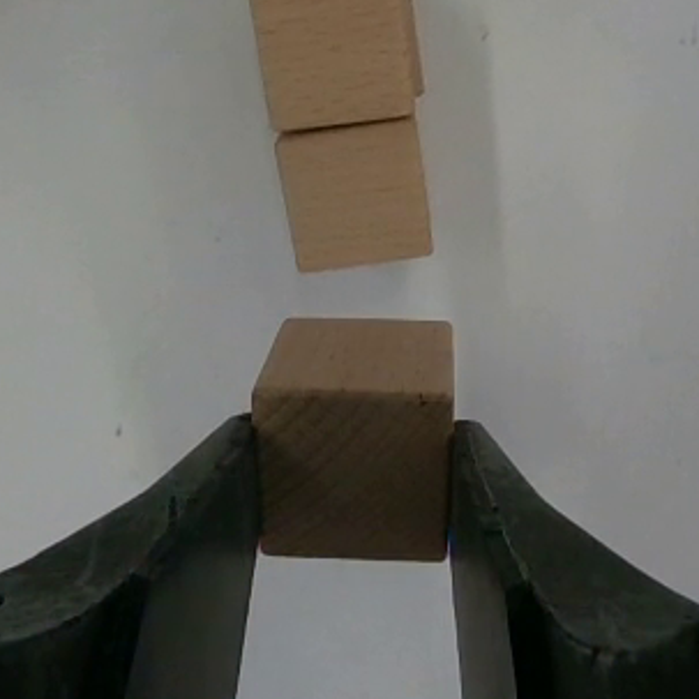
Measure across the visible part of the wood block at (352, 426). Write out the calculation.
Real span ≈ 3.9 cm
Edges: (352, 319), (352, 557)
Span in the image = 557 − 319 = 238 px
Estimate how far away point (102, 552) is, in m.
0.09
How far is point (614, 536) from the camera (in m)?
0.32
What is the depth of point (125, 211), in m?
0.27
